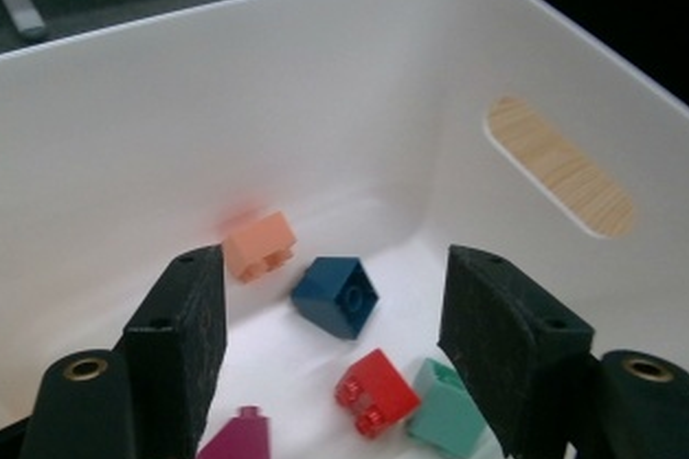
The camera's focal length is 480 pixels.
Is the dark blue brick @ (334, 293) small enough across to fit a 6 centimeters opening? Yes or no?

Yes

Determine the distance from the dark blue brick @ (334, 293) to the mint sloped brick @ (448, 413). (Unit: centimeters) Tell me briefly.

The dark blue brick @ (334, 293) and the mint sloped brick @ (448, 413) are 7.9 centimeters apart.

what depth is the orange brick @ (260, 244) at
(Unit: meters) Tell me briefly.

The estimated depth of the orange brick @ (260, 244) from the camera is 0.247 meters.

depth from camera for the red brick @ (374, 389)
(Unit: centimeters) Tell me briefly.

The red brick @ (374, 389) sits 22.6 centimeters from the camera.

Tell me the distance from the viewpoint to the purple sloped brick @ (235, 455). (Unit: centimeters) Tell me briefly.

From where the picture was taken, the purple sloped brick @ (235, 455) is about 20.5 centimeters away.

